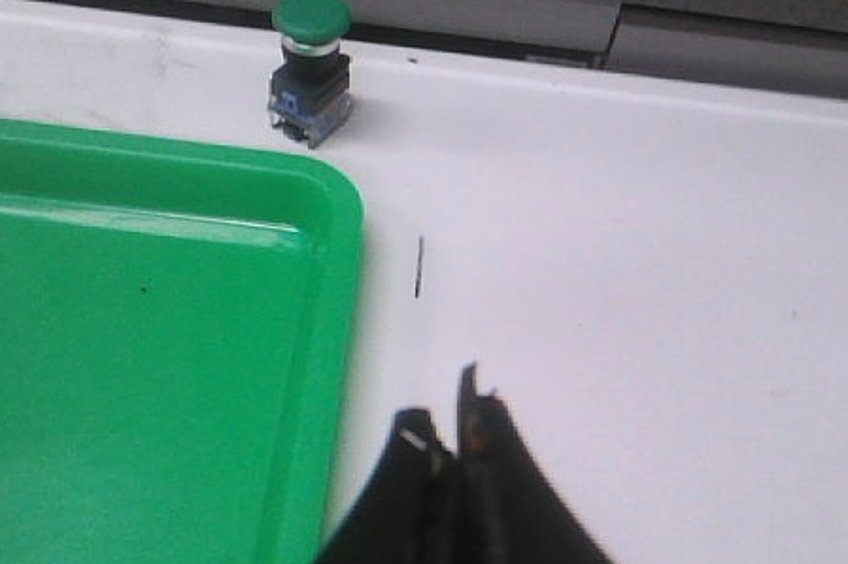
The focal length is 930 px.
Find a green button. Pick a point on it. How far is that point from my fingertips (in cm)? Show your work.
Where the fingertips would meet: at (460, 477), depth: about 11.7 cm
Green button: at (314, 17), depth: about 44.8 cm
Forward = object depth - fingertip depth = 44.8 - 11.7 = 33.1 cm
Right of the fingertips: about -6.2 cm
Down from the fingertips: about -13.1 cm
Distance = sqrt(forward^2 + right^2 + down^2) = sqrt(33.1^2 + (-6.2)^2 + (-13.1)^2) = 36.1 cm
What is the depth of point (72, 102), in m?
0.493
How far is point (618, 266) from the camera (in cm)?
46.9
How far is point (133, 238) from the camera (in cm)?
43.7
